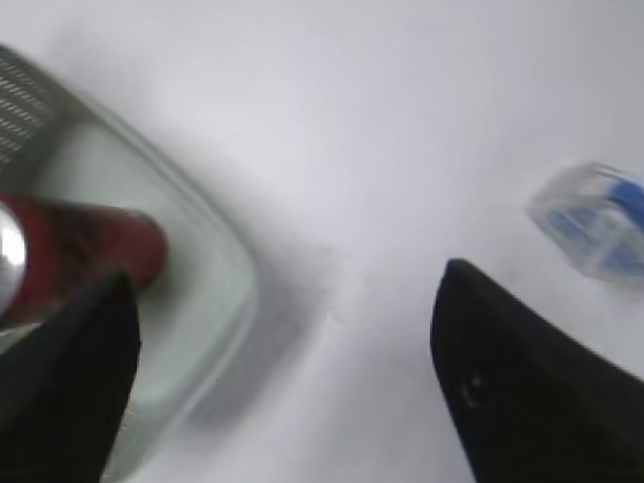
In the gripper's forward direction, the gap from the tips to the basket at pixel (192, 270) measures 0.240 m.
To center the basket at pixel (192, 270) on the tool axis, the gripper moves 0.062 m to the left and 0.141 m down.
